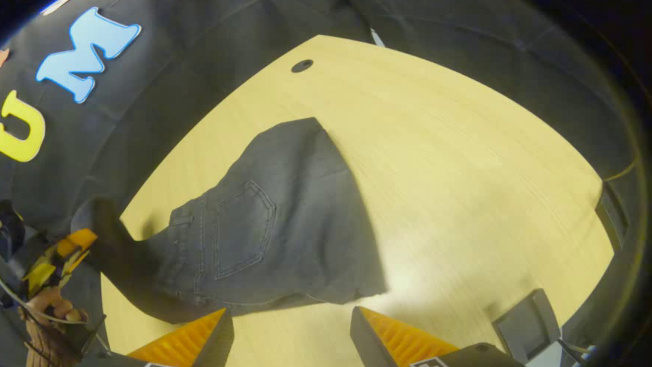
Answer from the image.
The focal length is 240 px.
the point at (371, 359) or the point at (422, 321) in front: the point at (371, 359)
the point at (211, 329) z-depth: 4 in
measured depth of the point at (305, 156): 11 in
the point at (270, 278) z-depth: 9 in
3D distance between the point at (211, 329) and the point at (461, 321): 8 in
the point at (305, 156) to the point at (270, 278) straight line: 6 in
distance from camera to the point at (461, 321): 6 in
